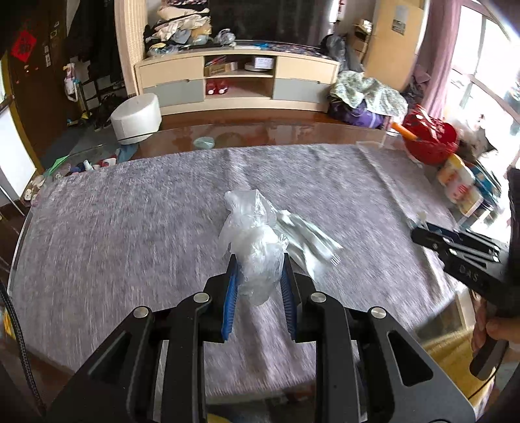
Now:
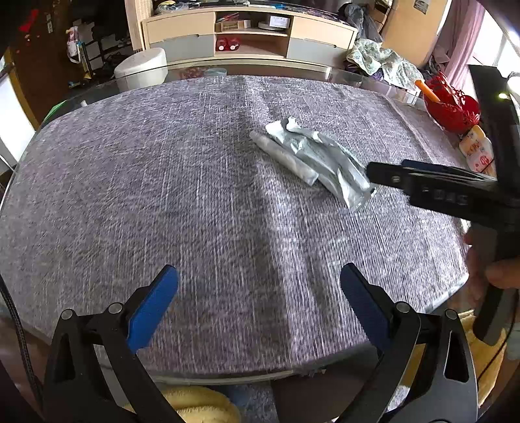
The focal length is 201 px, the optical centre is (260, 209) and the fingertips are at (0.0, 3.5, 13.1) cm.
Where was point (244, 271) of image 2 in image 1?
[234, 328]
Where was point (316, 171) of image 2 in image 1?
[286, 249]
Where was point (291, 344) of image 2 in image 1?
[268, 373]
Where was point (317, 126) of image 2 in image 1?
[292, 201]
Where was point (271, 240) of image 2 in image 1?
[252, 307]
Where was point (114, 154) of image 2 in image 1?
[126, 232]
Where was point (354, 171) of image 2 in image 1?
[319, 244]
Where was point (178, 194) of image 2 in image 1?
[183, 271]
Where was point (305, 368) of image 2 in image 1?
[281, 390]
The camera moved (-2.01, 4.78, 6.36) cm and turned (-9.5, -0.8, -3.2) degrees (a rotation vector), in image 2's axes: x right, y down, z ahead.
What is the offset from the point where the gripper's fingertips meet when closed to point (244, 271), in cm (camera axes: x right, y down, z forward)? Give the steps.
Match in image 1: (234, 328)
Lens distortion: too large to triangulate
Depth by eye ≈ 14.7 cm
Right of the camera ≈ -1.2 cm
Down from the camera ≈ 4.7 cm
From the fingertips = (right, down, depth) − fingertips = (-1.2, 4.7, 14.7) − (0.0, 3.5, 13.1) = (-1.2, 1.2, 1.6) cm
Between the fingers? maybe
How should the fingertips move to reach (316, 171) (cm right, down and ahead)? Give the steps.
Match in image 1: (286, 249)
Lens distortion: small
Without the rotation = (286, 249) rotated by (9.5, 0.8, 3.2) degrees = (287, 217)
Shift in y = 217 − 171 = 46 px
Pixels from centre = 217 − 209 = 8 px
Depth = (focal length × move down − pixels from centre × move ahead) ÷ shift = (201 × 4.78 − 8 × 6.36) ÷ 46 = (960.78 − 50.88) ÷ 46 = 909.9 ÷ 46 = 19.8 cm
Right of the camera ≈ 5.7 cm
Down from the camera ≈ -3.9 cm
From the fingertips = (right, down, depth) − fingertips = (5.7, -3.9, 19.8) − (0.0, 3.5, 13.1) = (5.7, -7.4, 6.7) cm
Between the fingers? no
